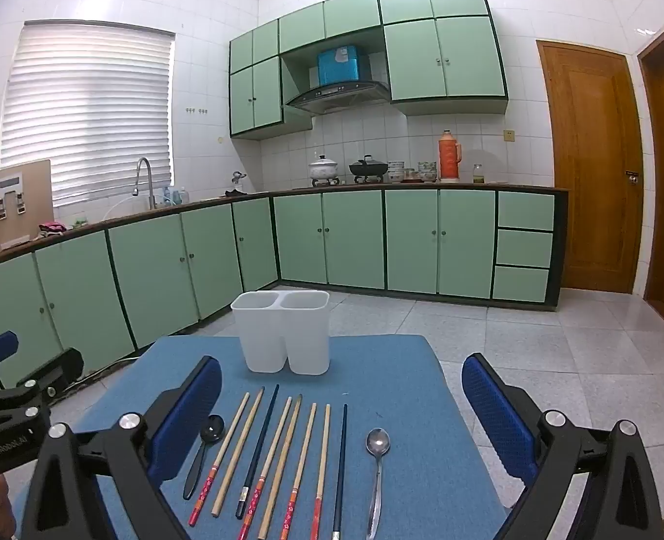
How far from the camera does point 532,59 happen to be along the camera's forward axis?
150.3 centimetres

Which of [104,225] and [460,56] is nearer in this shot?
[104,225]

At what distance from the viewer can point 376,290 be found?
2173 millimetres

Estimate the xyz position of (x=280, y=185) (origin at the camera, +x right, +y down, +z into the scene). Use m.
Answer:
(-0.533, -0.861, 2.964)

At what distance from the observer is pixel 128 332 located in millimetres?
1350

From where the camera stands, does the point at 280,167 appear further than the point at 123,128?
Yes

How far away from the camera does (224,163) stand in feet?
8.299

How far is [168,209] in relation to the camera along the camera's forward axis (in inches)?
60.66

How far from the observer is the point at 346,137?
8.174ft

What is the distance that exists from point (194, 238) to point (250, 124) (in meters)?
1.299

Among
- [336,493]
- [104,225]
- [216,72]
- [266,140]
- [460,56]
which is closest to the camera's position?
[336,493]

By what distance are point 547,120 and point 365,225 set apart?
1687 millimetres

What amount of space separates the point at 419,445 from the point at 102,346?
1.614 m

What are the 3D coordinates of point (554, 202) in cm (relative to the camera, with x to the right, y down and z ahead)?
(131.6, -40.1, 138.2)

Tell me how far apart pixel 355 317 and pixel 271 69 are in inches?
84.94

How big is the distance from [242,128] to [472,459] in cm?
283.0

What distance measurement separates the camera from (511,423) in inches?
2.68

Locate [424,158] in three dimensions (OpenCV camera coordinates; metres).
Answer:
(0.739, -0.901, 2.222)

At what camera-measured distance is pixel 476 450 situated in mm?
275

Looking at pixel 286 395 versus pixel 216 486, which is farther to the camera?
pixel 286 395

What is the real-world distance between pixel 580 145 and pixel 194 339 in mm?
2640

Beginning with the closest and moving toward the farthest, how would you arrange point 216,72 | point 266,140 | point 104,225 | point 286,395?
point 286,395
point 104,225
point 216,72
point 266,140

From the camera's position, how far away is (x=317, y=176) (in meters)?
2.331
